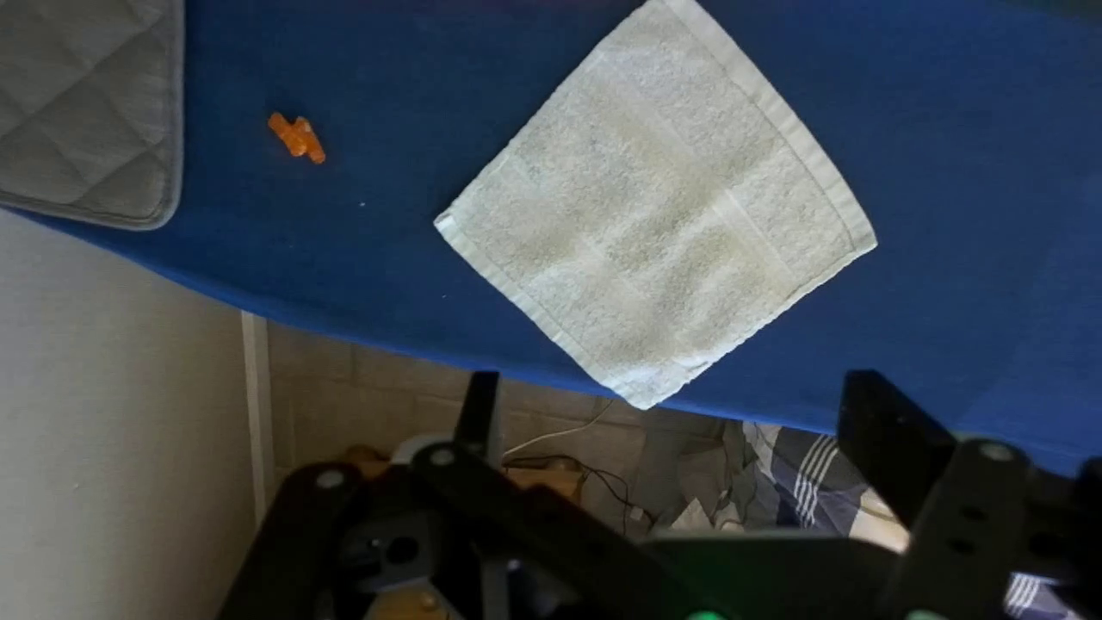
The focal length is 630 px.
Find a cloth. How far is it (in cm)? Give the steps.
Location: (658, 206)
Endpoints: (533, 320), (785, 102)
Apparent span = √((785 - 533)² + (320 - 102)²) = 333 px
Actual span ≈ 23.2 cm
Distance = focal length · actual span / apparent span = 630 · 23.2 / 333 = 43.9 cm
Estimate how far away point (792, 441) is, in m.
0.97
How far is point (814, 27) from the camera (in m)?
0.40
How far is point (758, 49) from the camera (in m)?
0.41
